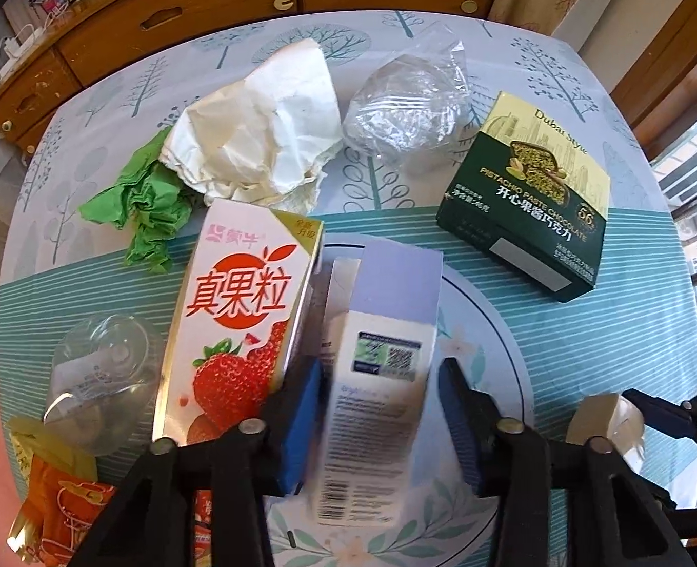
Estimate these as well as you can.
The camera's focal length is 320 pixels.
Find a green chocolate box and give the pixel. Answer in JSON.
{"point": [530, 199]}

How far is the spot at pixel 434,157 from me, looking through this camera in centimeters? Answer in JSON.
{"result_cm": 18.1}

Tell me the distance from the viewpoint to the strawberry drink carton. (in centimeters) Answer in JSON.
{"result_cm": 11.6}

What's the difference between how far the spot at pixel 146,141 is and how far the spot at pixel 515,240 is from the camera in centimeters? Answer in JSON.
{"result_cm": 6.2}

